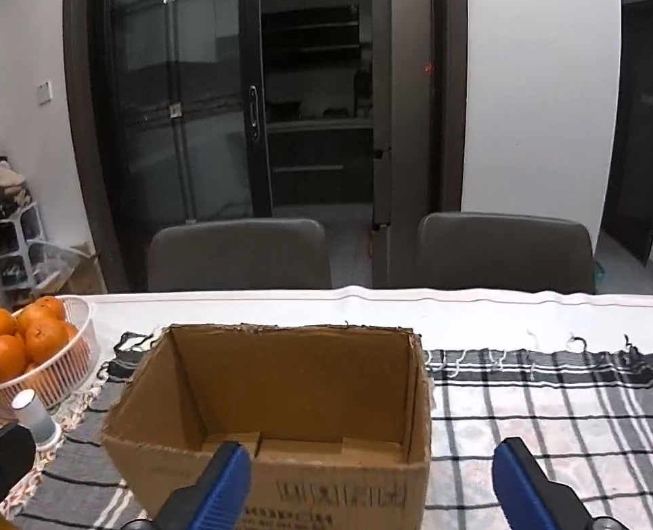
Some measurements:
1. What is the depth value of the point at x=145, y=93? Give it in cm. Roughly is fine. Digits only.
152
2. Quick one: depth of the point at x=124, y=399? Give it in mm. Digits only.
284
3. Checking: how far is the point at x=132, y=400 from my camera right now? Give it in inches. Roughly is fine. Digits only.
12
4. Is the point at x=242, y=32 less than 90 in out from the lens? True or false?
true
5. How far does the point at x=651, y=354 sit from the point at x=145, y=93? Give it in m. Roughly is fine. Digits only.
1.83
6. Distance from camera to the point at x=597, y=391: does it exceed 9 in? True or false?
true
